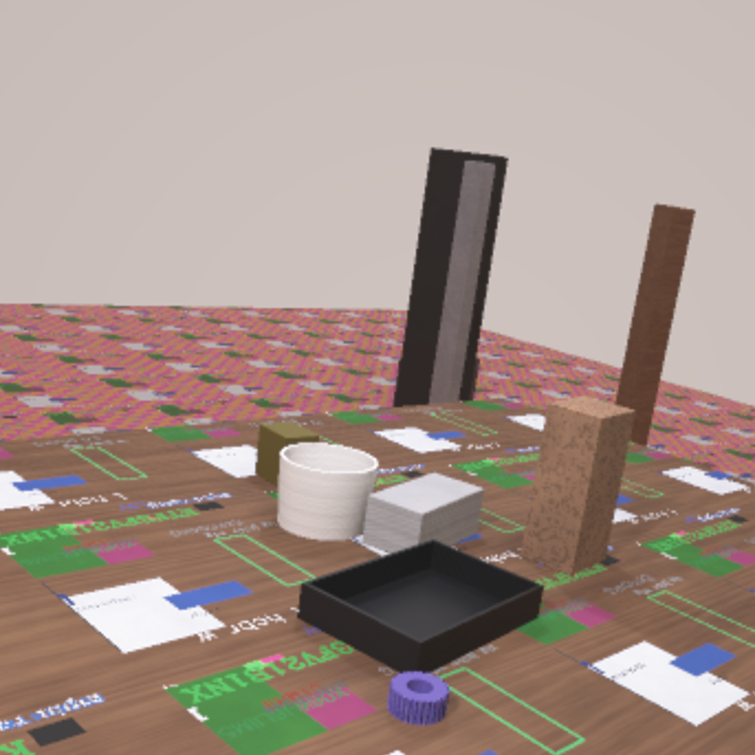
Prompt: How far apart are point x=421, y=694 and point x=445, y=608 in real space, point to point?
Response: 15.3 cm

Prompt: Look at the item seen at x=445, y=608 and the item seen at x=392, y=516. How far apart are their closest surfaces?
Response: 1.4 cm

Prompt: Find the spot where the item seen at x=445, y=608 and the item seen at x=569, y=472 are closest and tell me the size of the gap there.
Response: 9.7 cm

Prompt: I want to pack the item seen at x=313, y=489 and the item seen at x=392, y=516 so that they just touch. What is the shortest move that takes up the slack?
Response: 0.8 cm

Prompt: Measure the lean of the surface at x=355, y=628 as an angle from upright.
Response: 0 deg

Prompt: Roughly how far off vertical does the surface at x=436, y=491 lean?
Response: 89 deg

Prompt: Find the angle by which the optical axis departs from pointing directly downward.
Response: 78 deg

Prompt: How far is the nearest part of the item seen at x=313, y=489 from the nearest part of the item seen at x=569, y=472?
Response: 13.8 cm

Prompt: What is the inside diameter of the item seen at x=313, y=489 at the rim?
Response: 8.1 cm

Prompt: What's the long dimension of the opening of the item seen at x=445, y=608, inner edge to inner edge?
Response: 14.6 cm

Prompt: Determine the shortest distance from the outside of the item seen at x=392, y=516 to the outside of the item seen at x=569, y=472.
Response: 5.4 cm

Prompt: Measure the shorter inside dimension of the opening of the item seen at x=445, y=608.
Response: 10.2 cm

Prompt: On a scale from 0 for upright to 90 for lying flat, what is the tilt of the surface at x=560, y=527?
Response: 0 deg

